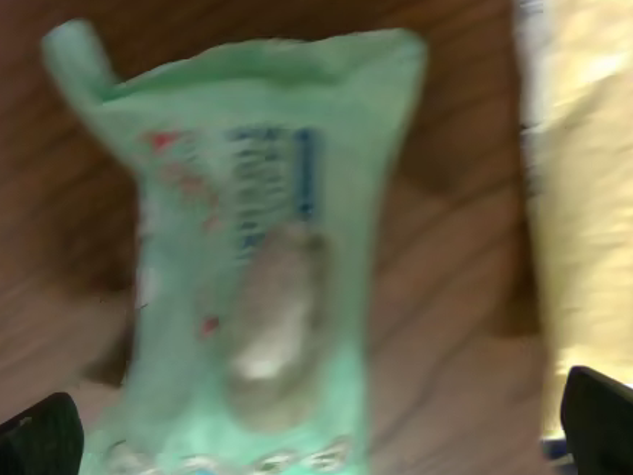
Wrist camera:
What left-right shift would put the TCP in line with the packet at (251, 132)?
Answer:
Left: 1.3 centimetres.
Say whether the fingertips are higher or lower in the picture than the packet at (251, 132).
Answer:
Lower.
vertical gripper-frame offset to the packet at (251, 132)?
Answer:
Up: 5.1 centimetres.
